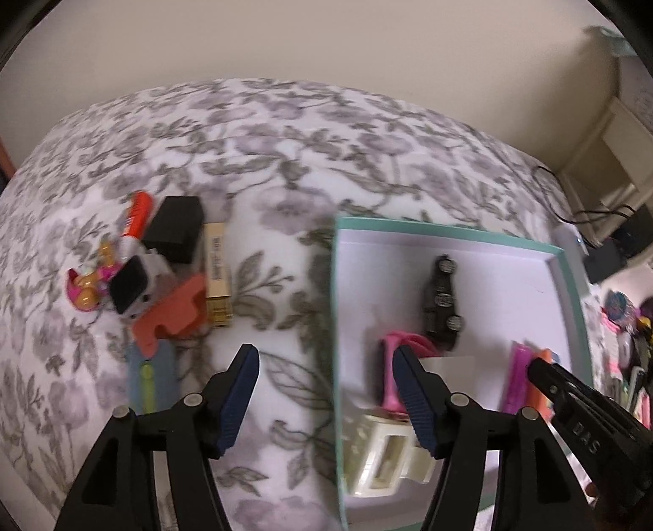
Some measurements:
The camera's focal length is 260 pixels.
the teal-rimmed tray at (452,229) vs point (468,149), which is further away
point (468,149)
camera to the floral bedspread at (283,169) distance pls
Give it in mm. A rough figure will do. Just the number.
248
how far is the floral bedspread at (283,169) from point (515,130) in real life
Give it in mm. A rough figure will do. Just the number.
488
I need to know which of point (403,180) and point (382,500) is farther from the camera.
point (403,180)
